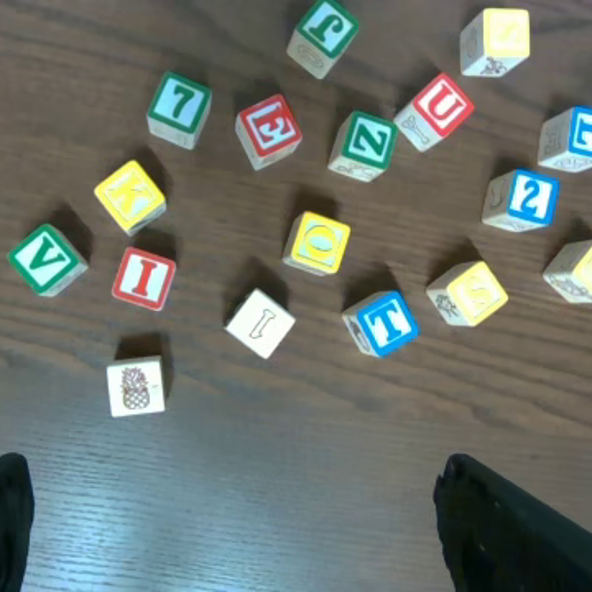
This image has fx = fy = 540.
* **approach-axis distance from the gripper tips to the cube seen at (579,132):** 27.3 centimetres
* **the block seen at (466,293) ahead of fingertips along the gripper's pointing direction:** 22.1 centimetres
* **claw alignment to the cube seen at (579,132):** Right: 21.9 centimetres, up: 1.9 centimetres
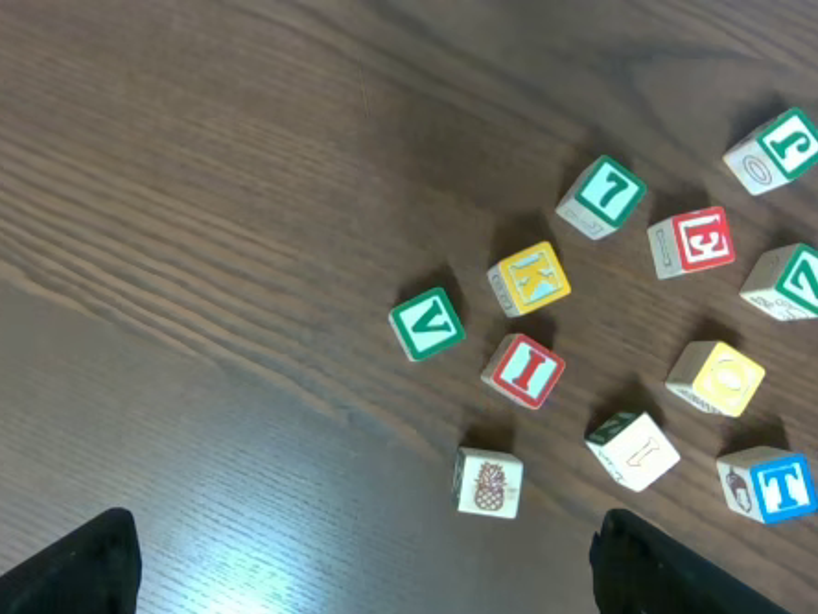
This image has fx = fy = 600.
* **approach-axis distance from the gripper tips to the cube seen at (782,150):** 25.6 centimetres
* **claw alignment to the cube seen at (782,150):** Right: 22.4 centimetres, up: 2.1 centimetres
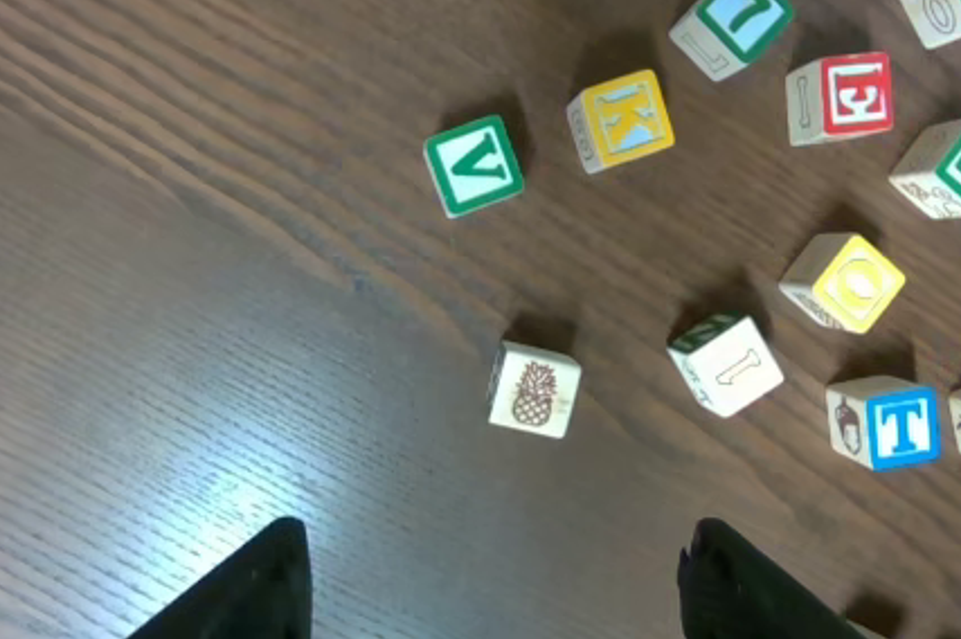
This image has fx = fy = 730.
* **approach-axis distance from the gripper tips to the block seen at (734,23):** 22.6 centimetres
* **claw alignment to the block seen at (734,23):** Right: 9.3 centimetres, up: 4.6 centimetres
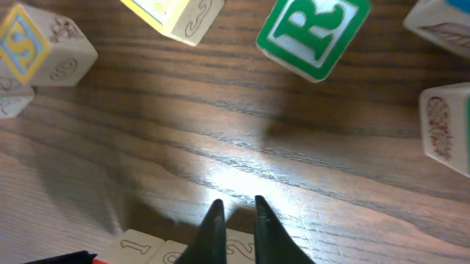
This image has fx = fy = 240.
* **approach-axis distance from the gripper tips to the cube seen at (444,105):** 1.2 centimetres
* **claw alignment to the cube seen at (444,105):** Right: 7.8 centimetres, up: 4.3 centimetres
